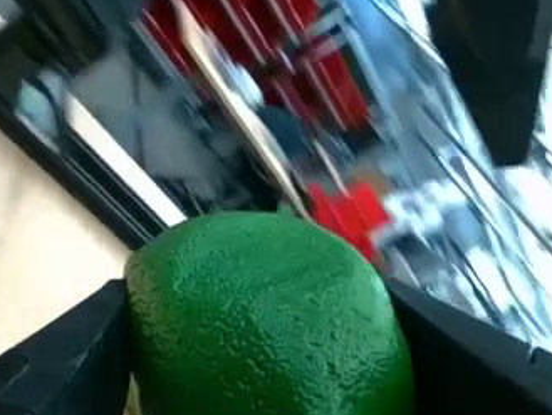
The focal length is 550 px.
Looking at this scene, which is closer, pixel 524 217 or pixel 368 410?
pixel 368 410

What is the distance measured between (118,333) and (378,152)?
16.237ft

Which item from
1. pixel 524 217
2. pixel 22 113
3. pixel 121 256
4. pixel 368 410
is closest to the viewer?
pixel 368 410

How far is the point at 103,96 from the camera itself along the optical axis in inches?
125.51

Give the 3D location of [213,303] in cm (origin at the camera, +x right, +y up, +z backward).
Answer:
(-1.0, -1.5, -8.3)

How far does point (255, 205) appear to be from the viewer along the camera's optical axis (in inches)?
132.89

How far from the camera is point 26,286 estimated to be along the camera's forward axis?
37.9cm

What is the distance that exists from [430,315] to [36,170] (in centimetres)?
45.7

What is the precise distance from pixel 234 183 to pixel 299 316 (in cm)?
334.5

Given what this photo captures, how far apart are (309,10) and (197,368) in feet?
15.275

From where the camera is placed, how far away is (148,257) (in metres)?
0.094

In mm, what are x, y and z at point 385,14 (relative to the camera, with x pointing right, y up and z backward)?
(885, 1610, -4671)

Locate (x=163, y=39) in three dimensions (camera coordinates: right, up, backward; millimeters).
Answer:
(-897, 1328, -4195)

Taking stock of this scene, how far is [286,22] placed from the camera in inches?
174.08

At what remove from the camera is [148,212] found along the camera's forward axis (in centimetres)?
62.1

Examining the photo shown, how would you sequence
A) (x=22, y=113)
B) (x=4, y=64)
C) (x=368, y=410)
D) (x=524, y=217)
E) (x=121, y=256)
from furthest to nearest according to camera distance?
1. (x=524, y=217)
2. (x=121, y=256)
3. (x=22, y=113)
4. (x=4, y=64)
5. (x=368, y=410)

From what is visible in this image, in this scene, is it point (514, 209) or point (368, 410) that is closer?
point (368, 410)

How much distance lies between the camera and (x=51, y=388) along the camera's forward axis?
60mm

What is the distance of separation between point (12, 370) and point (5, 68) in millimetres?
430

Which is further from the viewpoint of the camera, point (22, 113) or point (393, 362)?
point (22, 113)

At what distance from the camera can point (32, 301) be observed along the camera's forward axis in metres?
0.377

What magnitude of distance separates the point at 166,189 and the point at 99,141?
277.6 centimetres

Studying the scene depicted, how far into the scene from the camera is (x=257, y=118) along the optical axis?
2.976m
